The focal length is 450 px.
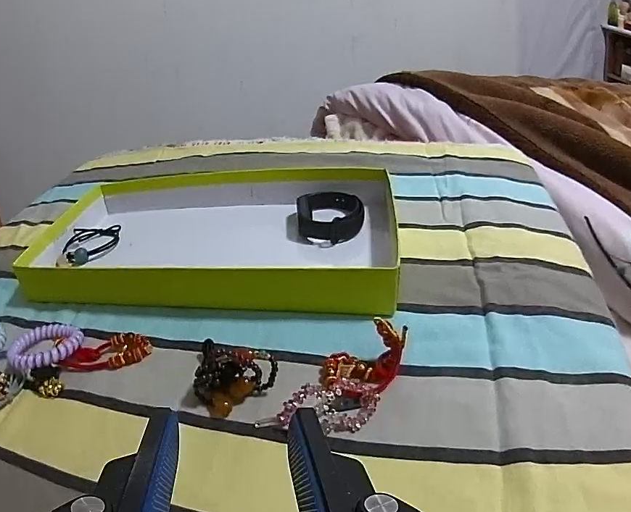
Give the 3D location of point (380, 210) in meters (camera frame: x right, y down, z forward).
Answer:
(0.055, -0.039, 0.374)

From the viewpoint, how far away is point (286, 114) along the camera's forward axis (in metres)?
1.459

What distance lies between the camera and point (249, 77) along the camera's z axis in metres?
1.354

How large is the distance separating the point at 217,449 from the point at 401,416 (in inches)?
3.57

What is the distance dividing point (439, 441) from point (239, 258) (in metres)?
0.197

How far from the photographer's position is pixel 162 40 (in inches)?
47.00

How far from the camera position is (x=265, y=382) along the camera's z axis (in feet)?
0.748

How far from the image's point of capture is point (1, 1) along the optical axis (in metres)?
0.925

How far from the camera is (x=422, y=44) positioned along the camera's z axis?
1502mm

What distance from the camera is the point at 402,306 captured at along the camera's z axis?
0.275 metres

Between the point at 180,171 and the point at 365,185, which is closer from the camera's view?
the point at 365,185

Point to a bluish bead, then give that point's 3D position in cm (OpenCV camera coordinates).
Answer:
(80, 255), at (-19.2, -0.4, 33.1)

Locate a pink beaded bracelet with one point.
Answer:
[337, 406]

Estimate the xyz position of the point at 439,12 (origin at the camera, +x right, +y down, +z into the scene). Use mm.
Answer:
(504, -916, 1461)

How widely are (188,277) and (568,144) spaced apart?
0.620 metres

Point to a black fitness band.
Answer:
(327, 218)

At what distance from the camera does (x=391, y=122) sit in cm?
71.4

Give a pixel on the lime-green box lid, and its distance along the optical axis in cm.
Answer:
(211,287), 26.8 cm

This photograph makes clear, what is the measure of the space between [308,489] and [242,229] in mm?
293

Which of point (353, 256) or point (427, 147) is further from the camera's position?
point (427, 147)

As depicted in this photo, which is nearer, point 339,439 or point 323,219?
point 339,439
